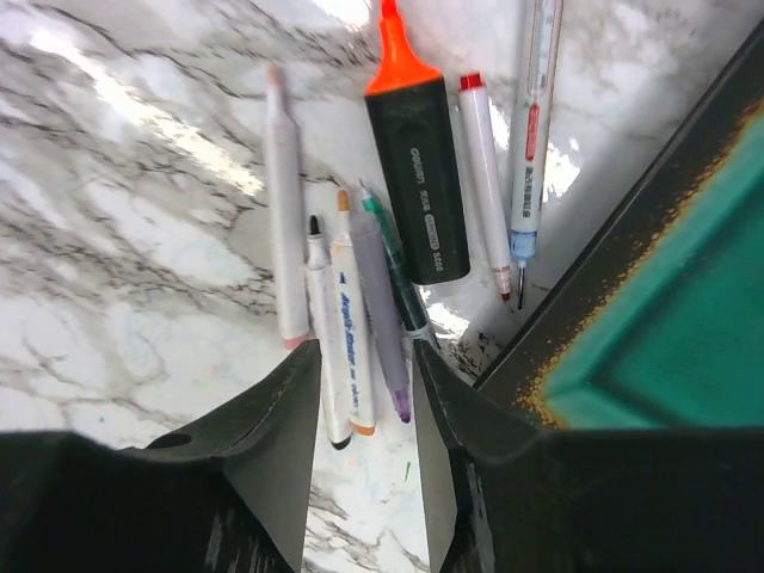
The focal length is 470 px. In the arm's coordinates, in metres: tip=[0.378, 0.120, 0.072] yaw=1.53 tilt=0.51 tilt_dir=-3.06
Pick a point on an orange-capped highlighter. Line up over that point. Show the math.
Orange-capped highlighter: at (407, 104)
Spot straight below the gripper: (376, 302)
Offset right in the image ≈ 0.012 m
Offset up in the image ≈ 0.074 m
Image right, in the arm's axes = (cos(yaw), sin(yaw)) = (cos(1.53), sin(1.53)) = (0.041, 0.999)
Image up, in the arm's axes = (-sin(yaw), cos(yaw)) = (-0.999, 0.041)
Move = offset right × image right + offset up × image up = 0.012 × (0.041, 0.999) + 0.074 × (-0.999, 0.041) = (-0.073, 0.015) m
New position = tip + move = (0.378, 0.120) + (-0.073, 0.015) = (0.305, 0.135) m
Distance to move = √((-0.073)² + 0.015²) = 0.075 m
Already lined up (within 0.02 m)? 0.075 ≥ 0.02, so no
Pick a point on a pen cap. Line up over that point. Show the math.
Pen cap: at (364, 227)
Spot straight below the gripper: (376, 302)
Offset right in the image ≈ -0.004 m
Offset up in the image ≈ 0.032 m
Image right, in the arm's axes = (cos(yaw), sin(yaw)) = (cos(1.53), sin(1.53)) = (0.041, 0.999)
Image up, in the arm's axes = (-sin(yaw), cos(yaw)) = (-0.999, 0.041)
Move = offset right × image right + offset up × image up = -0.004 × (0.041, 0.999) + 0.032 × (-0.999, 0.041) = (-0.032, -0.003) m
New position = tip + move = (0.378, 0.120) + (-0.032, -0.003) = (0.346, 0.117) m
Distance to move = √((-0.032)² + (-0.003)²) = 0.032 m
Already lined up (within 0.02 m)? 0.032 ≥ 0.02, so no
